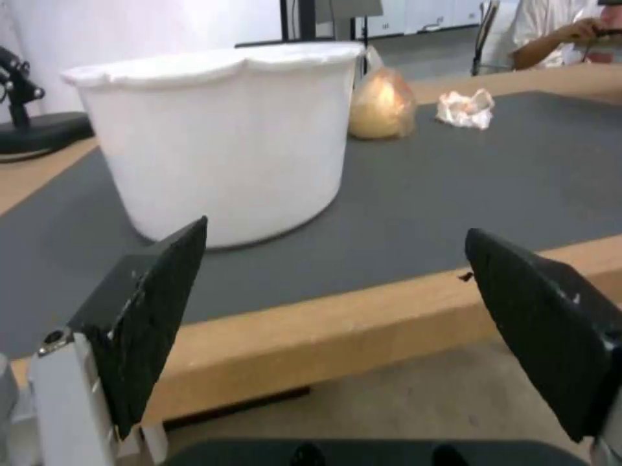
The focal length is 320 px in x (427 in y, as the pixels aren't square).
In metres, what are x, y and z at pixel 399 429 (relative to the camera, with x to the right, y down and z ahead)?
(0.281, 0.464, 0.989)

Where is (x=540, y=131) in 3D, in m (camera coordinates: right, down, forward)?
(0.277, -0.094, 0.376)

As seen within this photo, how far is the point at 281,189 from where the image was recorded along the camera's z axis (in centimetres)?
20.3

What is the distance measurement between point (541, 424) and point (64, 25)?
1.456m

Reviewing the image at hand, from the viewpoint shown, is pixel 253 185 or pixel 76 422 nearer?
pixel 76 422

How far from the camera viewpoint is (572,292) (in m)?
0.076

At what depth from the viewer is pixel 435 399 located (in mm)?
1057

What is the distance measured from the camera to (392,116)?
0.372m

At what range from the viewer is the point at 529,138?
36.1 centimetres

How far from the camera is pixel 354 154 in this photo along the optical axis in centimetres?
35.4

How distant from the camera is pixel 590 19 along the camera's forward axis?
1.475 m

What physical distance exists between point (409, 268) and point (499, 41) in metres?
2.427

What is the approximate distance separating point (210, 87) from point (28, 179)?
1.114ft

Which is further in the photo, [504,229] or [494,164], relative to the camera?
[494,164]

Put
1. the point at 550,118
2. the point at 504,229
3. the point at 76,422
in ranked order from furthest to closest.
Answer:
the point at 550,118
the point at 504,229
the point at 76,422

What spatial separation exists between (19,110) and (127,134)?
1.653 feet

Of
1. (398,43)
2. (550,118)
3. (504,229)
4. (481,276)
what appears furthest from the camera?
(398,43)

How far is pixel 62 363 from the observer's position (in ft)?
0.211

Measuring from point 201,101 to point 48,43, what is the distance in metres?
0.708

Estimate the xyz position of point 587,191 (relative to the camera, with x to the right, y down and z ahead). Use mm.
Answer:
(219, -25, 246)

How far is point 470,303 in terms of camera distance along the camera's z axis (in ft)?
0.545

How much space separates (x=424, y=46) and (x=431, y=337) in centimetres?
331.3

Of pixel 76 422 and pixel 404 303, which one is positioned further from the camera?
pixel 404 303
